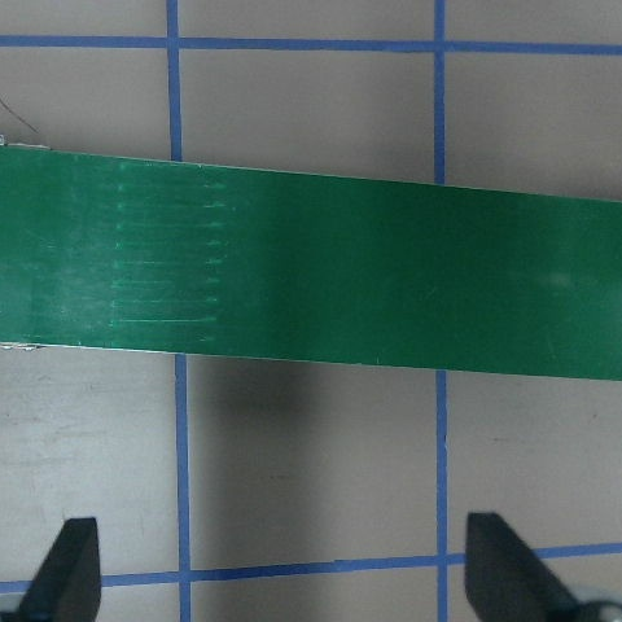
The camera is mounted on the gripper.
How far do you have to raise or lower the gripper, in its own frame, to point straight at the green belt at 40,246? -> up 7.6 centimetres
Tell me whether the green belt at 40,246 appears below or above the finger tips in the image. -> above
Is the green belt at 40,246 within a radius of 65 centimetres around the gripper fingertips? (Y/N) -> Y
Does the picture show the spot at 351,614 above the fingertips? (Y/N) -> N
